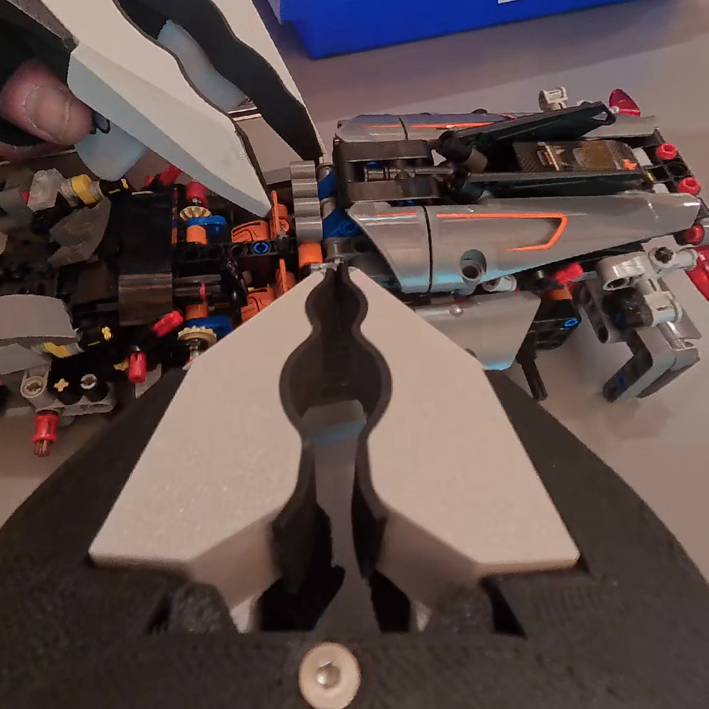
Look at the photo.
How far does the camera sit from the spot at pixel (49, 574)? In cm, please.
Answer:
6.2 centimetres
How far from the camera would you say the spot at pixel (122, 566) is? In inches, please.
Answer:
2.5 inches
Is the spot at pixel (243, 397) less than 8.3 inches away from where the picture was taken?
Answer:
yes
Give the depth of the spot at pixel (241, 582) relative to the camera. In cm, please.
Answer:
7.1 centimetres
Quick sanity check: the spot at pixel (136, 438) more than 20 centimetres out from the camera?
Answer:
no
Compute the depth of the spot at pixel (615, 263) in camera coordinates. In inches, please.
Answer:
6.2 inches
